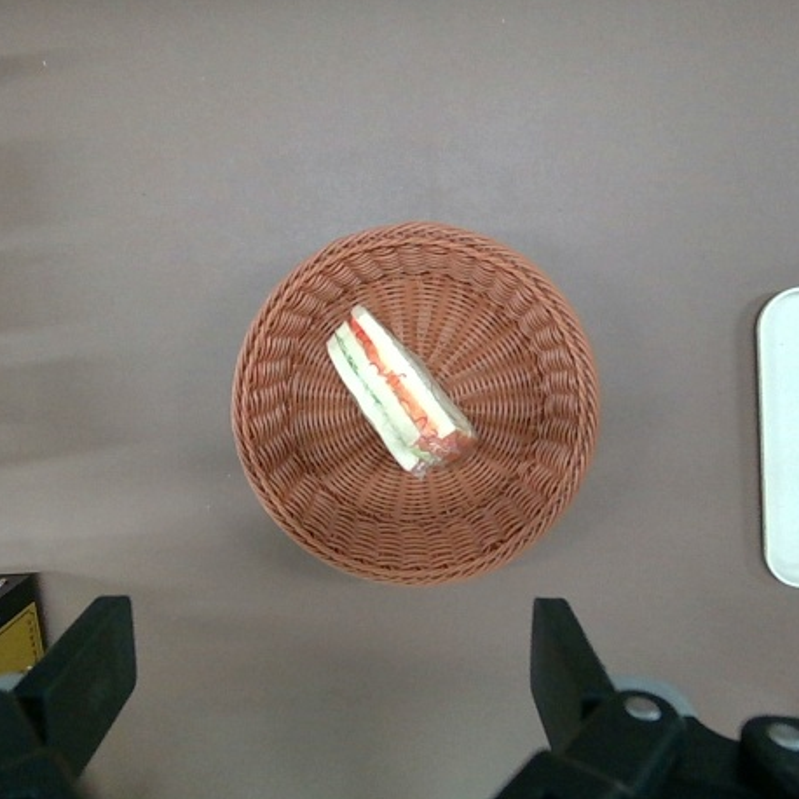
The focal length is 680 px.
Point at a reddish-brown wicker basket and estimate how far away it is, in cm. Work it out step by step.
Location: (482, 316)
Endpoints: (232, 403), (597, 403)
Apparent size = 597 - 232 = 365 px
Real size: about 29.0 cm
Depth = focal length * real size / apparent size = 680 * 29.0 / 365 = 54.0 cm
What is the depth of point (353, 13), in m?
0.56
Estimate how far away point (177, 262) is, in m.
0.59
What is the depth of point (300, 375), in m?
0.58
